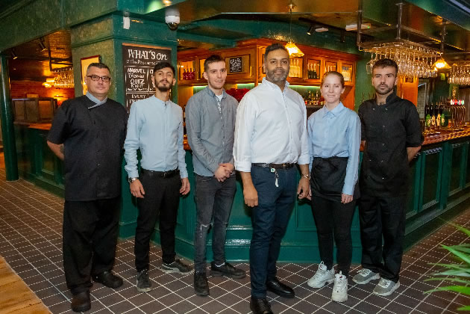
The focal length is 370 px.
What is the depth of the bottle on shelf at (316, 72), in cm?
778.1
